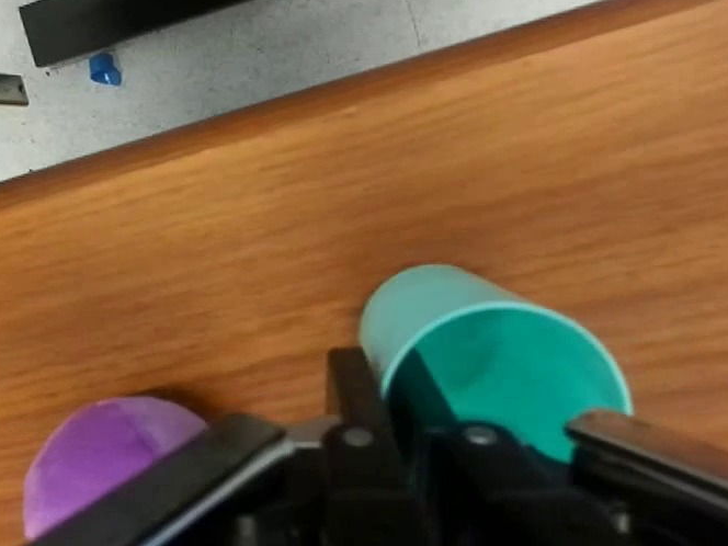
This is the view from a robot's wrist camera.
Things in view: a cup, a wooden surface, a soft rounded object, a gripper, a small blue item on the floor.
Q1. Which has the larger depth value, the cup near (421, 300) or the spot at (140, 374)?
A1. the spot at (140, 374)

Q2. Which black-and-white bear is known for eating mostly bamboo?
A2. The giant panda

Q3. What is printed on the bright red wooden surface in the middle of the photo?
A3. The wooden surface is brown rather than bright red, and no print can be seen on it.

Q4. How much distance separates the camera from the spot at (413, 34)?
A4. 99.7 centimeters

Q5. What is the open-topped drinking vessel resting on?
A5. The cup is resting on a wooden surface.

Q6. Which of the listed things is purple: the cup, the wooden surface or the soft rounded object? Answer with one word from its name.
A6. Rounded

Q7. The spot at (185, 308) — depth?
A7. 23.1 centimeters

